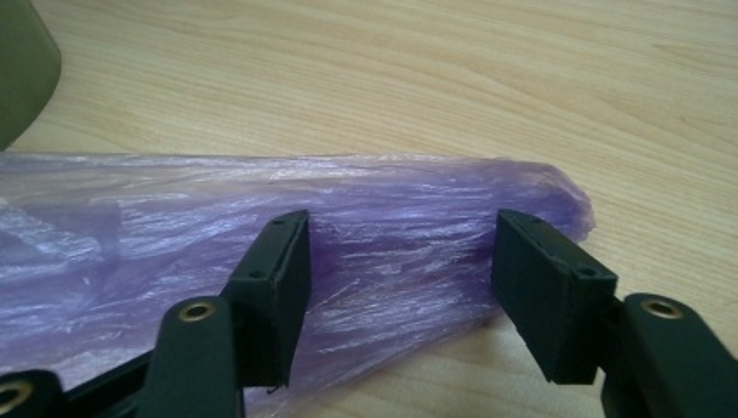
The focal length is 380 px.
The spot at column 248, row 157 lies at roughly 5.4 inches from the camera.
Between the spot at column 660, row 51 and the spot at column 418, row 134, the one more in the foreground is the spot at column 418, row 134.
From the spot at column 660, row 51 to the spot at column 630, row 235 it is 4.8 inches.
